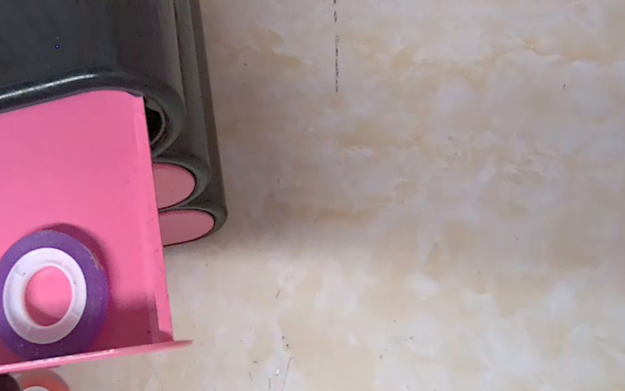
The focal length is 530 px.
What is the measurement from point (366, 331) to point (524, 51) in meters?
0.212

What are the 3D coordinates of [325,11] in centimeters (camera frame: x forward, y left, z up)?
(43.6, -0.5, 12.6)

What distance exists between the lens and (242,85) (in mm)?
413

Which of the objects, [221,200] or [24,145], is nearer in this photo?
[24,145]

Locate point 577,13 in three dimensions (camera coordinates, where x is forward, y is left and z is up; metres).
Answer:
(0.432, -0.172, 0.110)

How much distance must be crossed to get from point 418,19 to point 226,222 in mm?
196

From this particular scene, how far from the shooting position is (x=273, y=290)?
0.353 meters

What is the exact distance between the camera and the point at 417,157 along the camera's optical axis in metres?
0.390

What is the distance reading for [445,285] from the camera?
357mm

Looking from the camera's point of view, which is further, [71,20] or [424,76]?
[424,76]

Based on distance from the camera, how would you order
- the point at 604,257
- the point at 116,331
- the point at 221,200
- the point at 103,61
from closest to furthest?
the point at 103,61, the point at 116,331, the point at 221,200, the point at 604,257

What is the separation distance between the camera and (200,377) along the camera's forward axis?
33.0 centimetres

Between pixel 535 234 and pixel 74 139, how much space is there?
28.2cm

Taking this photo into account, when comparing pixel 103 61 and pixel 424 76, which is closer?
pixel 103 61

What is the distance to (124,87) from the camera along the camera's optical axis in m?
0.204

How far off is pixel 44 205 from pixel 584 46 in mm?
365

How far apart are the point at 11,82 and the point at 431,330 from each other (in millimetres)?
269

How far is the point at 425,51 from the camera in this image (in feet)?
1.382

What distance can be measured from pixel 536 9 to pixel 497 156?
0.109 meters

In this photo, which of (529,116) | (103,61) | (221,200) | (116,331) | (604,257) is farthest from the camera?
(529,116)

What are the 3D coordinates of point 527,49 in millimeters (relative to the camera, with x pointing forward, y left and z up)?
(422, -139, 88)

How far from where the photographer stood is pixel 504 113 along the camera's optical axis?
40.3 centimetres

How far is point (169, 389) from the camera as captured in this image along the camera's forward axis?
32.6 centimetres
